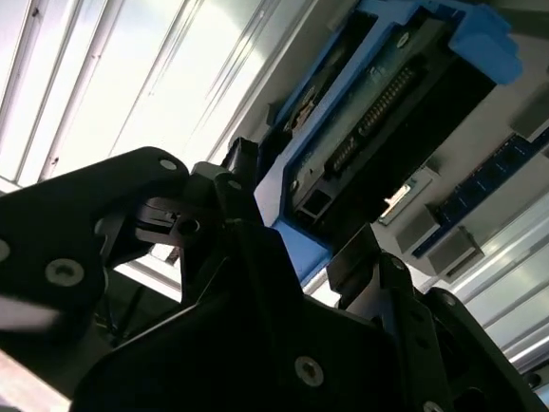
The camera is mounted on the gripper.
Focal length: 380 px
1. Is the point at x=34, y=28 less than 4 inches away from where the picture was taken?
No
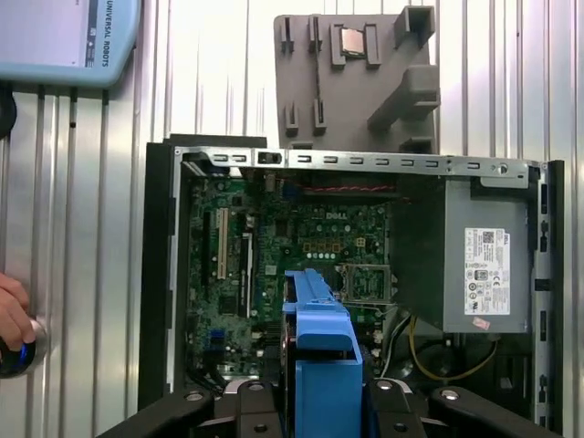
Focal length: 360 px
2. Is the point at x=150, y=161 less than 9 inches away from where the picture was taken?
No
